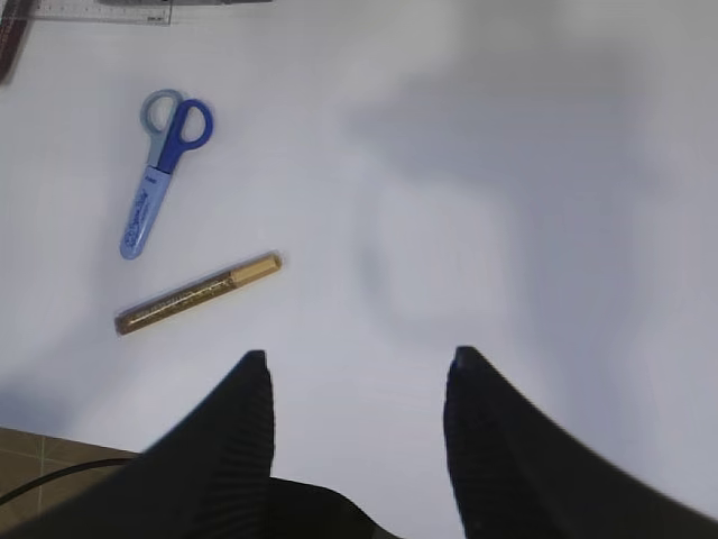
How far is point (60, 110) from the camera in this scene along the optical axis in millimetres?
414

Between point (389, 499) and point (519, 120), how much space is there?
26.0 centimetres

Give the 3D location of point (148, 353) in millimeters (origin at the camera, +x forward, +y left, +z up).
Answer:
(403, 154, -77)

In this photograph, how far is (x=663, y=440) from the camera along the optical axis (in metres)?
0.333

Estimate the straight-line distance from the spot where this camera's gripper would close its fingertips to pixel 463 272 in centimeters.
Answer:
24.5

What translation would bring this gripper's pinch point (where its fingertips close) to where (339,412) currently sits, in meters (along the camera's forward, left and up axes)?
(0.253, 0.013, -0.086)

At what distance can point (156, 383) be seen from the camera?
402 millimetres

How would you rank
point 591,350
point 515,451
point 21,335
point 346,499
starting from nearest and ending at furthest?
point 515,451, point 591,350, point 346,499, point 21,335

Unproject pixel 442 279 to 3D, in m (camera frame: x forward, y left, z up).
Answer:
(0.359, -0.053, -0.021)

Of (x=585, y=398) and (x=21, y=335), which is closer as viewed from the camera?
(x=585, y=398)

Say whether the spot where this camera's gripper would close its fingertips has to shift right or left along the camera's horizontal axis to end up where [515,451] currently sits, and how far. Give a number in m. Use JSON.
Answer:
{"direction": "right", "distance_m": 0.023}

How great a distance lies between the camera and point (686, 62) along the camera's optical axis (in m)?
0.327

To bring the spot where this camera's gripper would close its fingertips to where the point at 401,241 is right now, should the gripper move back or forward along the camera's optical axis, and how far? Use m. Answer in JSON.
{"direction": "forward", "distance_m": 0.243}

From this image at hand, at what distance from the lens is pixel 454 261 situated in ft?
1.171

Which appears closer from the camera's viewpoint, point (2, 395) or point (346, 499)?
point (346, 499)

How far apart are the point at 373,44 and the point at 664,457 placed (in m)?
0.315

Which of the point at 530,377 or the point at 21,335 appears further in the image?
the point at 21,335

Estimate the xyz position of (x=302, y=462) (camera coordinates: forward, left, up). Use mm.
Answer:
(380, 40, -147)

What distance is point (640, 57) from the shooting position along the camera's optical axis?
332 mm

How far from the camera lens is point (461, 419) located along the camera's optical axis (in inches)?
4.14

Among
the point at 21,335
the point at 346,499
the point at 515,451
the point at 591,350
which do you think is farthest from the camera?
the point at 21,335

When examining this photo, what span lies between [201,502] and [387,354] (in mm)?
302

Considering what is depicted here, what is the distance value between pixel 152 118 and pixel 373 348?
0.748ft

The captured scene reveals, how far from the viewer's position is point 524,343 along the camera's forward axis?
0.349 m

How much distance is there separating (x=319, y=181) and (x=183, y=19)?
0.152 m

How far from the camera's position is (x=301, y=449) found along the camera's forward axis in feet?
1.246

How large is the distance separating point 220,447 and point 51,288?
0.400 metres
